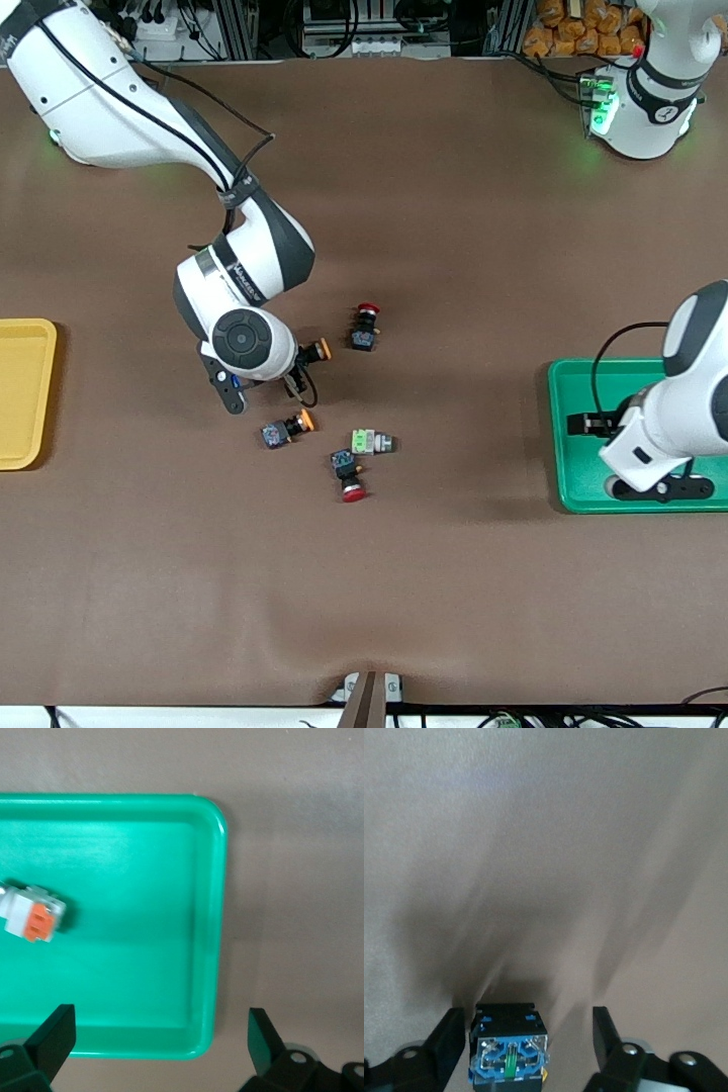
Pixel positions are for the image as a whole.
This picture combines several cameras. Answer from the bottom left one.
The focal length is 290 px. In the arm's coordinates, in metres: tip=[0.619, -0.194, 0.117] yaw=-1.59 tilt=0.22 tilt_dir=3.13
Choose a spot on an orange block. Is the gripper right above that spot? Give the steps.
Orange block: at (23, 910)
Where the gripper would land: (169, 940)
Error right in the image ≈ -0.117 m
Error up in the image ≈ 0.042 m
Image right, in the arm's axes = (cos(yaw), sin(yaw)) = (cos(-1.59), sin(-1.59)) = (-0.019, -1.000)
Image up, in the arm's axes = (-sin(yaw), cos(yaw)) = (1.000, -0.019)
Move = error right · image right + error up · image up = -0.117 · (-0.019, -1.000) + 0.042 · (1.000, -0.019) = (0.044, 0.116) m
Target = tip + move = (0.619, -0.194) + (0.044, 0.116) = (0.663, -0.078) m
Length of the move = √(0.044² + 0.116²) = 0.124 m
Lined up (within 0.02 m)? 0.124 ≥ 0.02, so no
